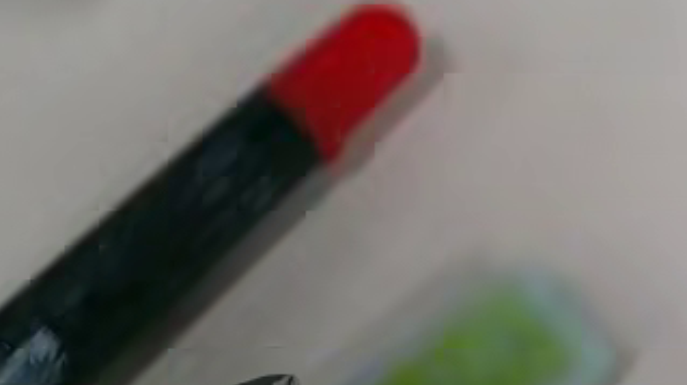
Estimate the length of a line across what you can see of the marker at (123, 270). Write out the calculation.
True size ≈ 1.8 cm
Edge pixels: (91, 232), (162, 315)
Size in the image = √((162 − 91)² + (315 − 232)²) = 109 px
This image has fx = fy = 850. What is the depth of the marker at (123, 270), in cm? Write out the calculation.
Depth = focal length × true size / size in the image = 850 × 1.8 / 109 = 14.0 cm
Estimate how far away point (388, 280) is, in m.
0.152
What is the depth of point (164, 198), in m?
0.144
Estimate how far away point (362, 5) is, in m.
0.162
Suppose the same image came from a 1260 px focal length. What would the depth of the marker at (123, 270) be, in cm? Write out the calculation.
Depth = focal length × true size / size in the image = 1260 × 1.8 / 109 = 20.8 cm
